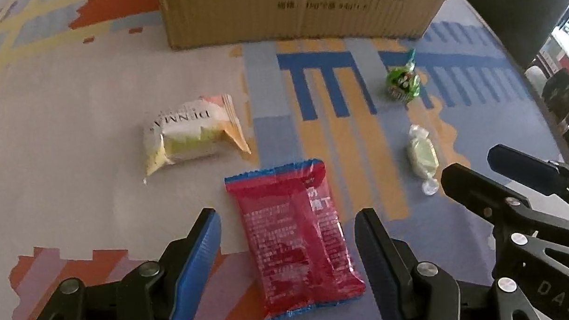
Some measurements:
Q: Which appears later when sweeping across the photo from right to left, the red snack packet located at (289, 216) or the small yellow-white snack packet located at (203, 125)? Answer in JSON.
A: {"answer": "the small yellow-white snack packet"}
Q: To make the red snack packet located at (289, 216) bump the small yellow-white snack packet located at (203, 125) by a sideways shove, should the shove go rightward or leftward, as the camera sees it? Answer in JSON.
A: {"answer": "leftward"}
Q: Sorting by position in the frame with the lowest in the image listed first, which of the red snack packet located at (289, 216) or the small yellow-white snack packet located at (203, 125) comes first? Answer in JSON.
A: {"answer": "the red snack packet"}
